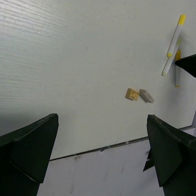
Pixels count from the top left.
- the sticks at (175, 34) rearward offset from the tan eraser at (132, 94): 6.9cm
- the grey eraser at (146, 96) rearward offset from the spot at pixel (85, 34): 12.6cm
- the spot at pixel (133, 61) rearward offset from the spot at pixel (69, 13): 11.5cm
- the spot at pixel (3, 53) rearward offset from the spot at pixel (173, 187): 12.1cm
